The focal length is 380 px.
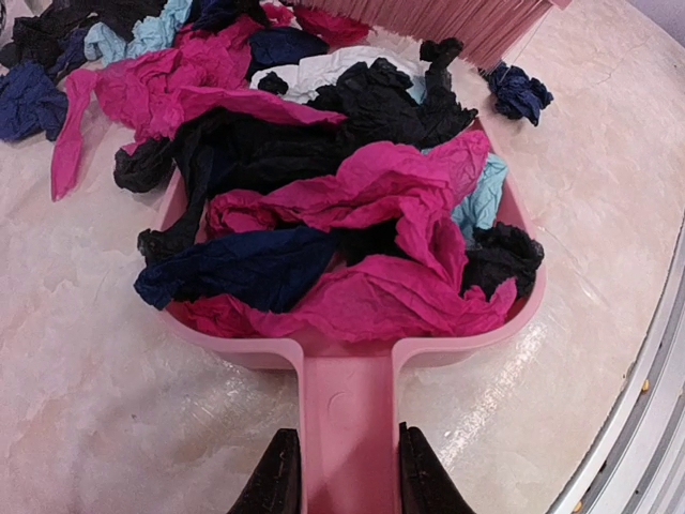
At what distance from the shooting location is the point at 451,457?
12.9 centimetres

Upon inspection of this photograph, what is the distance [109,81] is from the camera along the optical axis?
170 mm

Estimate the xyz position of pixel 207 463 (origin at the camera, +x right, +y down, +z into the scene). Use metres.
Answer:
(-0.052, 0.079, 0.124)

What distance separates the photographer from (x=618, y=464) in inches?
4.93

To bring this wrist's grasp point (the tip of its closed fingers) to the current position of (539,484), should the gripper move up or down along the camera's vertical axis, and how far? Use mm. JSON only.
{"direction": "down", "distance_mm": 44}

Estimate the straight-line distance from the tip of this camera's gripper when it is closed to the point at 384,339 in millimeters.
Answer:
31

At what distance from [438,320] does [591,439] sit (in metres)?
0.11

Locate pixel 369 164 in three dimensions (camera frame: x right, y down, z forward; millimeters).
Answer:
(8, -27, 107)

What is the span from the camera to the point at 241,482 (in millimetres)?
122

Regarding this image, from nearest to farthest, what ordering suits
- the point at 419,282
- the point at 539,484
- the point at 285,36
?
1. the point at 419,282
2. the point at 539,484
3. the point at 285,36

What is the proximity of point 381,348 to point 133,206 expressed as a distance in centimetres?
13.7

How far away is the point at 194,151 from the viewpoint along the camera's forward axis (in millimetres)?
127

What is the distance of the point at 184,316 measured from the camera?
110 millimetres

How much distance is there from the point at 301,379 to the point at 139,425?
91mm

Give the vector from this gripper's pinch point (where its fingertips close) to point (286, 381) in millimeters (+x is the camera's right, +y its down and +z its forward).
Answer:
(-23, -3, 44)

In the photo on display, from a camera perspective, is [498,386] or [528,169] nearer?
[498,386]

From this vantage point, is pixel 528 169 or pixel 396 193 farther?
pixel 528 169

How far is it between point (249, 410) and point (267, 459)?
6.6 centimetres

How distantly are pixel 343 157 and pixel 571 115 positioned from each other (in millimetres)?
175

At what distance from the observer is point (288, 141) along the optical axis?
0.13 m

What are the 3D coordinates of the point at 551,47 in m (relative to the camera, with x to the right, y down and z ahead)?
(0.161, -0.162, 0.231)

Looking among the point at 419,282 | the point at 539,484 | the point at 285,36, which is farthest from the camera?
the point at 285,36

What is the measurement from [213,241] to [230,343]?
32 mm

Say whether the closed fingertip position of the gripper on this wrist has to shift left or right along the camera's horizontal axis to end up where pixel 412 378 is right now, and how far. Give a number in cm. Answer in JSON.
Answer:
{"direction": "right", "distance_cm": 2.6}

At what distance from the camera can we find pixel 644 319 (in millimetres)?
152

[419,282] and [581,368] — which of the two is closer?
[419,282]

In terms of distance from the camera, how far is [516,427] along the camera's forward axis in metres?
0.13
